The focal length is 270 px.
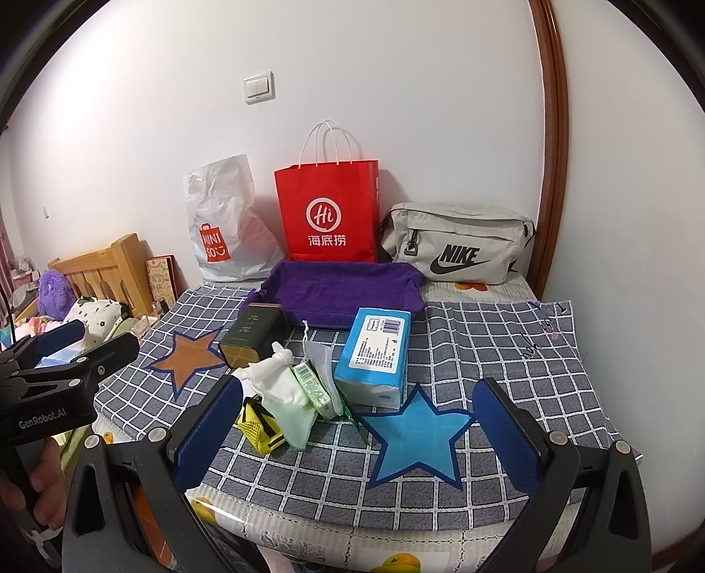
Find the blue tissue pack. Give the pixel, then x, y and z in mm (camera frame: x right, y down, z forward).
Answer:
[379, 353], at (30, 74, 374)

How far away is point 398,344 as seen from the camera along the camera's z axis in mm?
387

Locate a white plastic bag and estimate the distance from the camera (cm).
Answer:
(225,220), 56.2 cm

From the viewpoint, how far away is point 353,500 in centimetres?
24.9

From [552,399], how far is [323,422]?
35.2 centimetres

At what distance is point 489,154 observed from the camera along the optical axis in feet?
1.915

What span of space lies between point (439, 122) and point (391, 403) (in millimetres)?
649

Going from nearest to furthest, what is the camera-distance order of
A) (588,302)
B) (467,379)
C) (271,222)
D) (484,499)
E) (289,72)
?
(484,499), (467,379), (588,302), (289,72), (271,222)

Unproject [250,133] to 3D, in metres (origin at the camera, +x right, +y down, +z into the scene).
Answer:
(-0.307, -0.472, 0.619)

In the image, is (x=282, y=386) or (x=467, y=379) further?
(x=467, y=379)

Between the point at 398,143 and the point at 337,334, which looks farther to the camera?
the point at 398,143

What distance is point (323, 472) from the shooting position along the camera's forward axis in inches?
11.12

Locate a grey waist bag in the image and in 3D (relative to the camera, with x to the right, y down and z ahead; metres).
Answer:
[458,242], at (0.230, -0.131, 0.584)

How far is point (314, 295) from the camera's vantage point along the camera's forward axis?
607 mm

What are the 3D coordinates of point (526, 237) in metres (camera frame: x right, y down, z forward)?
(0.459, -0.171, 0.627)

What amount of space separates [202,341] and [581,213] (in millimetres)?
919

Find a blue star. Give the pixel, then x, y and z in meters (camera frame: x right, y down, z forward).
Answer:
(419, 441), at (0.077, 0.180, 0.306)

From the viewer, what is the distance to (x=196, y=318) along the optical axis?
0.557 meters

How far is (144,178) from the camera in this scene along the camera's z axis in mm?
703

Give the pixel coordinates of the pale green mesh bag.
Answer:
(293, 419)

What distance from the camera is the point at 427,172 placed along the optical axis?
0.641 meters

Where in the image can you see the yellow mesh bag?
(260, 428)

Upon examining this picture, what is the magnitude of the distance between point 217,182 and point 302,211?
0.719 feet
